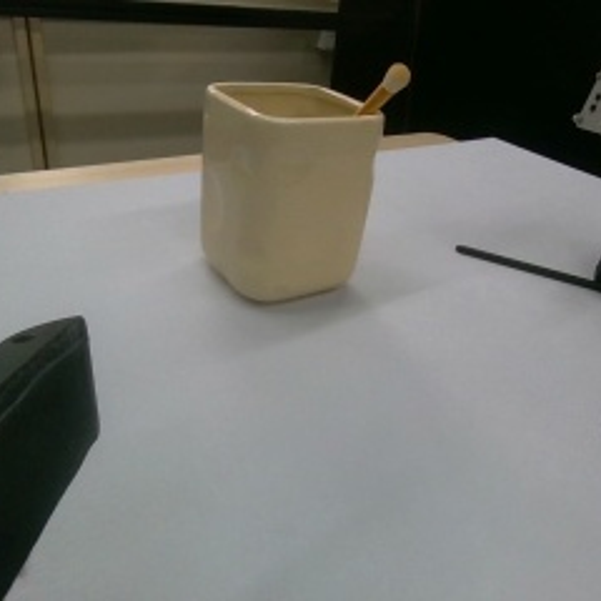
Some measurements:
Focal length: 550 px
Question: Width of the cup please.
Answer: About 9.8 cm, judging by the image.

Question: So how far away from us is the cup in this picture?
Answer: Its depth is about 26.5 cm.

